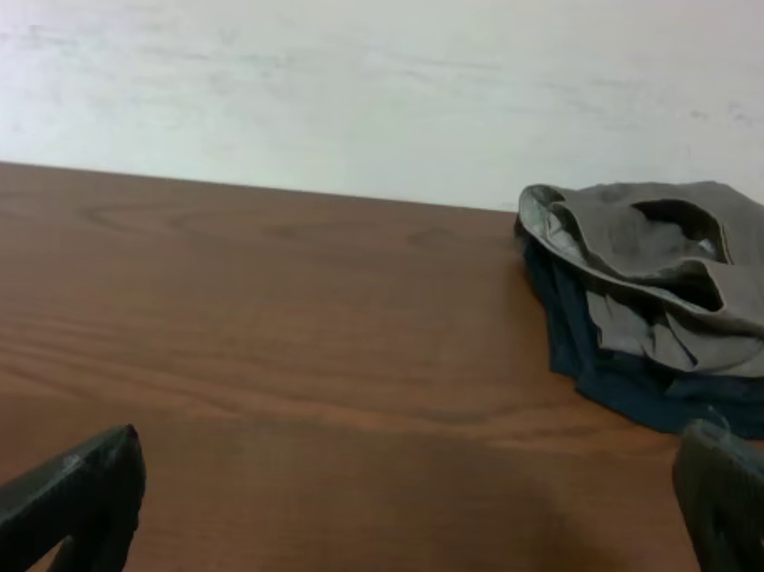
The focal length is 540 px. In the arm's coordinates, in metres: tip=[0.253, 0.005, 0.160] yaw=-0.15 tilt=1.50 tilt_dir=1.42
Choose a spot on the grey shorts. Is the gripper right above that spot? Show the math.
Grey shorts: pixel (726, 279)
Spot straight below the gripper: below the image
Offset right in the image ≈ 0.190 m
Offset up in the image ≈ 0.210 m
Image right, in the arm's axes = (cos(yaw), sin(yaw)) = (cos(-0.15), sin(-0.15)) = (0.989, -0.149)
Image up, in the arm's axes = (-sin(yaw), cos(yaw)) = (0.149, 0.989)
Move = offset right · image right + offset up · image up = 0.190 · (0.989, -0.149) + 0.210 · (0.149, 0.989) = (0.219, 0.179) m
New position = tip + move = (0.253, 0.005) + (0.219, 0.179) = (0.472, 0.184) m
Distance to move = √(0.219² + 0.179²) = 0.283 m
Lined up (within 0.02 m)? 0.283 ≥ 0.02, so no
